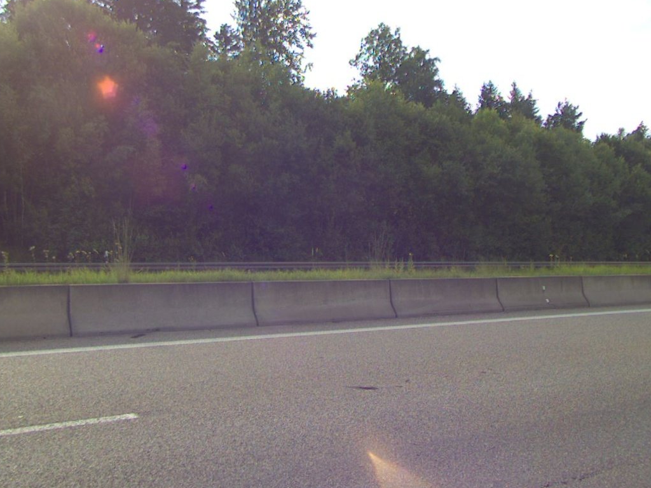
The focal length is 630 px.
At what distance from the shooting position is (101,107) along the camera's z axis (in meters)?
32.4

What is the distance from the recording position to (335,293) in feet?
43.2

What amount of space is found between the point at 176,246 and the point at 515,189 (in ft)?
91.6

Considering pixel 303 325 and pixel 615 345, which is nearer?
pixel 615 345

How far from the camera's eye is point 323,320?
12214 millimetres

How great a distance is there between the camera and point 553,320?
43.8ft

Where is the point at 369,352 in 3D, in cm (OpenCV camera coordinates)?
(56, 144, 872)

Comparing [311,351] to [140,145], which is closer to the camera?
[311,351]

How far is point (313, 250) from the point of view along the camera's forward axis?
39950mm

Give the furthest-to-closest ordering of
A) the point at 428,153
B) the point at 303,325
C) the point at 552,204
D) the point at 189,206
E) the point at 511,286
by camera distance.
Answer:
the point at 552,204 > the point at 428,153 > the point at 189,206 > the point at 511,286 > the point at 303,325

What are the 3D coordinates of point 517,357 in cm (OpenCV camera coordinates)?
(250, 145, 873)

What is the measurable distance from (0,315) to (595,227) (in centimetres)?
5715

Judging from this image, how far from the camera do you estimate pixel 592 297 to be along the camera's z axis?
18517 mm

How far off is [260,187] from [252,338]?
26.0 m

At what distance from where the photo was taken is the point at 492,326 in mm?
12045

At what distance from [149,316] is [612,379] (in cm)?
689

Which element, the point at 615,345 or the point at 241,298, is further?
the point at 241,298

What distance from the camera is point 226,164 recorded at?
34427mm

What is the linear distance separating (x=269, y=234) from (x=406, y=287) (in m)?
24.4

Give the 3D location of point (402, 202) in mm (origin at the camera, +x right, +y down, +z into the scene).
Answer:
(5095, -2746, 43783)

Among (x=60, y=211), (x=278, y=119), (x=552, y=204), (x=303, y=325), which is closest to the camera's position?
(x=303, y=325)

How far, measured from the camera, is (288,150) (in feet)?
123

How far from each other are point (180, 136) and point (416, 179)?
17.9m
